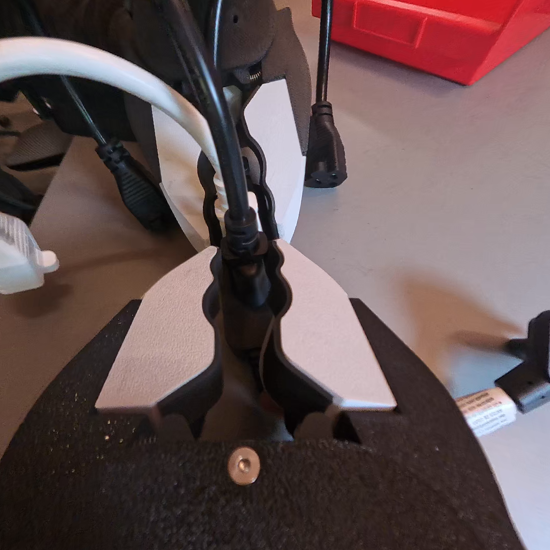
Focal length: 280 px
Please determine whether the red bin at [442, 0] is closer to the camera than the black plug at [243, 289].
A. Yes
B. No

B

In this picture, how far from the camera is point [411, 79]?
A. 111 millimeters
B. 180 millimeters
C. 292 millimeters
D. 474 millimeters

C

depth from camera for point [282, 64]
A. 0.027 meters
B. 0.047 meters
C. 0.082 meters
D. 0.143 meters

D

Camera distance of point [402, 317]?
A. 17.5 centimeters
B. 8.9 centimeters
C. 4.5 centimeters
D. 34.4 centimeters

A

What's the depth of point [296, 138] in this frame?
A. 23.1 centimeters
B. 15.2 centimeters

B

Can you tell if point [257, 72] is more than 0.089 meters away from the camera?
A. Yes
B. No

A

